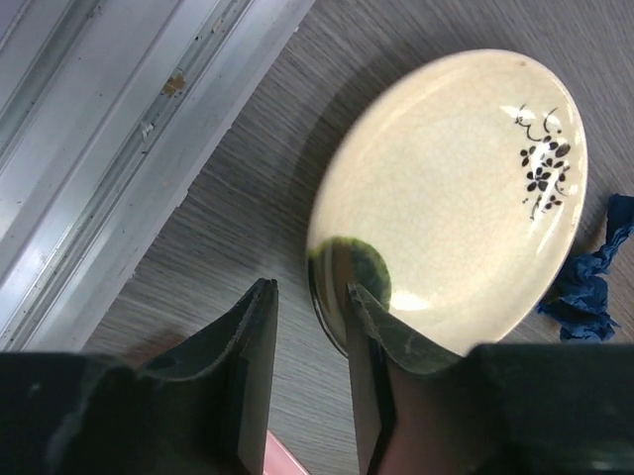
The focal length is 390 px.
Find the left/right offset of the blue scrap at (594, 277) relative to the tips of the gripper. Maybe 16.8 cm to the right.
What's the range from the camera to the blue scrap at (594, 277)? That's 22.8 cm.
